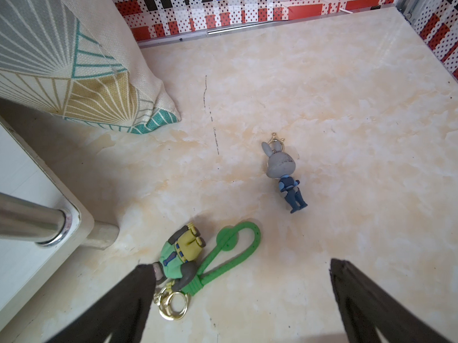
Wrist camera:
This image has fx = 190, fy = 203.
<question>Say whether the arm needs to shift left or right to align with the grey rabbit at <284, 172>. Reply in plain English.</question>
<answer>With respect to the fingers, the grey rabbit at <284, 172> is located on the right.</answer>
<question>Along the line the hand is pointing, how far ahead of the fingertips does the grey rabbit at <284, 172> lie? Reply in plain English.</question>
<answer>Along where the gripper points, the separation between its tips and the grey rabbit at <284, 172> is 13.1 cm.</answer>
